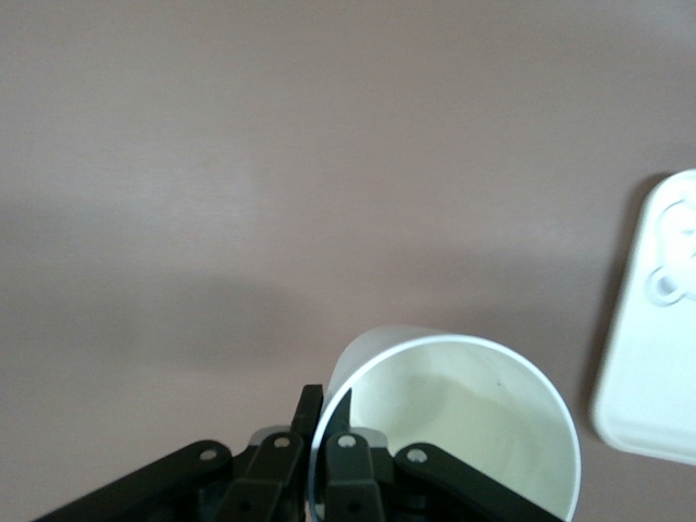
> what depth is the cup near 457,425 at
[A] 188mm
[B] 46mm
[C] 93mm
[A] 188mm
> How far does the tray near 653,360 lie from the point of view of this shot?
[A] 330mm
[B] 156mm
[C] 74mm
[A] 330mm
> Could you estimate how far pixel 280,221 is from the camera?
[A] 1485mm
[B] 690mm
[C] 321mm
[C] 321mm
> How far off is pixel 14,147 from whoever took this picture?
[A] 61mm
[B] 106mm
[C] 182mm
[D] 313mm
[D] 313mm
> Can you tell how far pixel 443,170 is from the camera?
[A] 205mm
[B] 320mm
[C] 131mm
[B] 320mm
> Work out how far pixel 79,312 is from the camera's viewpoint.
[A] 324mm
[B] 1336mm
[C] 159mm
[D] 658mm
[A] 324mm
